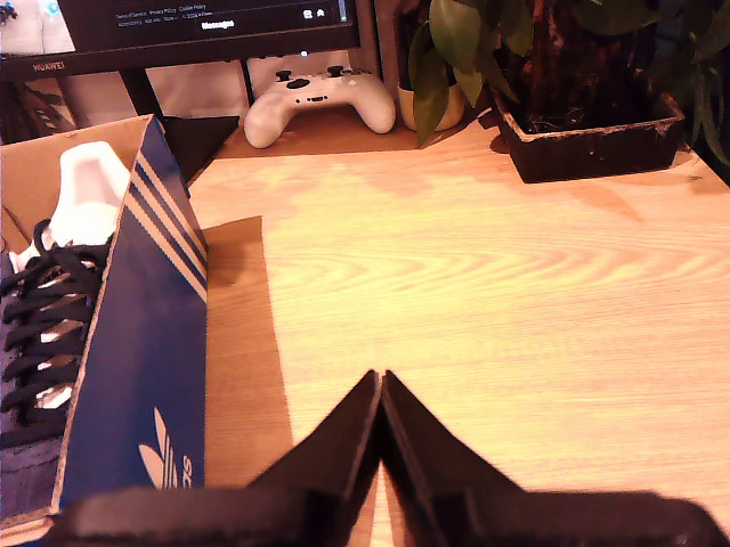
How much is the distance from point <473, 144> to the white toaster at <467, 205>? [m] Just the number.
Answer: Not in view.
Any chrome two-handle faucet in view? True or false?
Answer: False.
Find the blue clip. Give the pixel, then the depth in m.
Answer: No blue clip in this image.
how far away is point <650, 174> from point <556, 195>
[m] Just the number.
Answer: 0.071
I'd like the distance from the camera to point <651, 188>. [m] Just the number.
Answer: 0.374
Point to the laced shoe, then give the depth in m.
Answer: <46, 320>, 0.257 m
